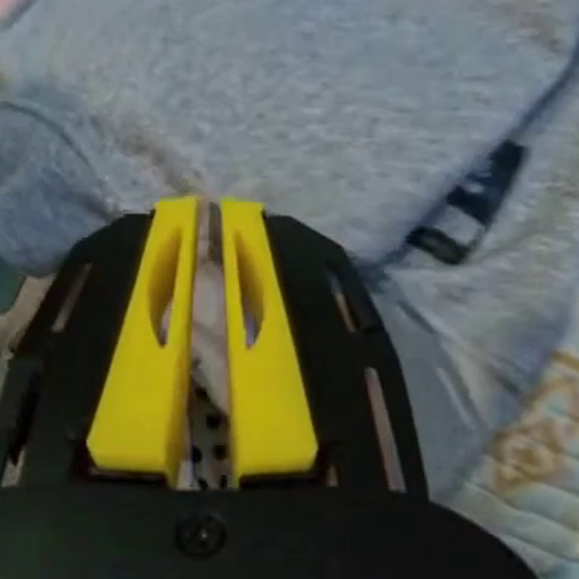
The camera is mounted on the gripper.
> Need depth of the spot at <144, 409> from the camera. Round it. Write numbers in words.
Seven centimetres
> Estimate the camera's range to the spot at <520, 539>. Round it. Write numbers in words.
Sixteen centimetres
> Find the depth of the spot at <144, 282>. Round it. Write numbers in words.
Nine centimetres
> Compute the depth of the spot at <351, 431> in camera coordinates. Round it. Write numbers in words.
Seven centimetres
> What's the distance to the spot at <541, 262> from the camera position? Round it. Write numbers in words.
Eighteen centimetres
